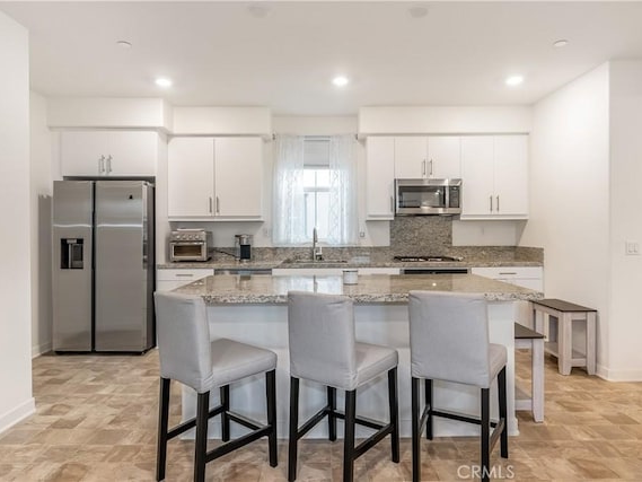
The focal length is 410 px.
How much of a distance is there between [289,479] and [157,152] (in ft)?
11.4

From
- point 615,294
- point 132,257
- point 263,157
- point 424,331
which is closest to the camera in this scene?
point 424,331

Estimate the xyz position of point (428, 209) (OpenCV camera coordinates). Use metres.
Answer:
(1.19, -0.35, 4.59)

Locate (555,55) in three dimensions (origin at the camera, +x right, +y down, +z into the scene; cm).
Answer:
(186, -147, 328)

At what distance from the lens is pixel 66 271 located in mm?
4089

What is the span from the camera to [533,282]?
4.37 meters

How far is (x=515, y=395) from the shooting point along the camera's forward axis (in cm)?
263

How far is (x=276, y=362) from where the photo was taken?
7.46 feet

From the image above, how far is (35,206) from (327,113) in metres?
3.24

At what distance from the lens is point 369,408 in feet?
8.05

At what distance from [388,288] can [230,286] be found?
91 centimetres

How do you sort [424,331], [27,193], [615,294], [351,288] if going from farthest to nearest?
[615,294], [27,193], [351,288], [424,331]

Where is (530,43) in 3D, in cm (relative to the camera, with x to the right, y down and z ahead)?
(156, -146, 307)

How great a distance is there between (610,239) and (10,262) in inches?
173

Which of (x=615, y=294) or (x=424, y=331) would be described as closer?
(x=424, y=331)

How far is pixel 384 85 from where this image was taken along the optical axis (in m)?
3.93

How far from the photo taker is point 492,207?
468cm

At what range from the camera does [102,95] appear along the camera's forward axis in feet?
13.8

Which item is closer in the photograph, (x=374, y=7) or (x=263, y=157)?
(x=374, y=7)

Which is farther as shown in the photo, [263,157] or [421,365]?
[263,157]

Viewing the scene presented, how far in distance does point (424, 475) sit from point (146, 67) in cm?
357

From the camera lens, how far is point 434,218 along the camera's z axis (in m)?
5.01

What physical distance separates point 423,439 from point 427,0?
2.61m
